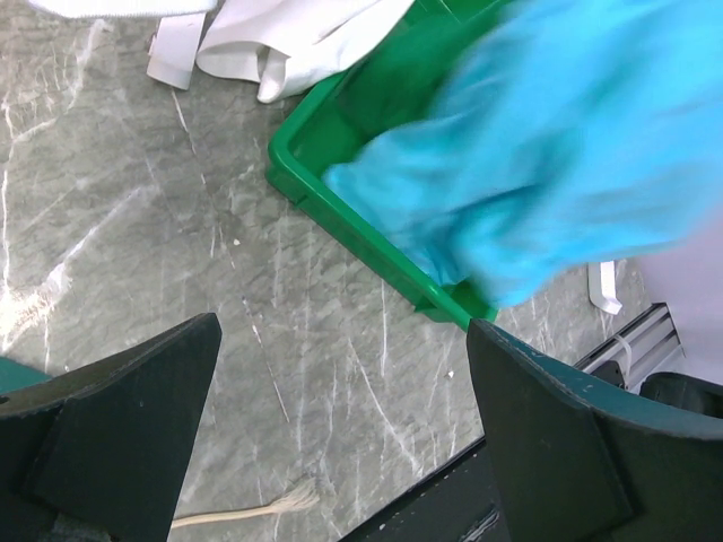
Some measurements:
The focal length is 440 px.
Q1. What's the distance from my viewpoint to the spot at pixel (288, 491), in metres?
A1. 0.340

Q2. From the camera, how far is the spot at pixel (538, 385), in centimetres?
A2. 9.0

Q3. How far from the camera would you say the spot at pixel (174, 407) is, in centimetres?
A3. 11.4

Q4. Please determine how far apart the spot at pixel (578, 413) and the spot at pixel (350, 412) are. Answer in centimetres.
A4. 32.3

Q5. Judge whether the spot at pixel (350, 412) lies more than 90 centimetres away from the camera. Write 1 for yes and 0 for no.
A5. 0

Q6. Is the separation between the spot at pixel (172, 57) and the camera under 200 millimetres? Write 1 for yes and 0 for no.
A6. 0

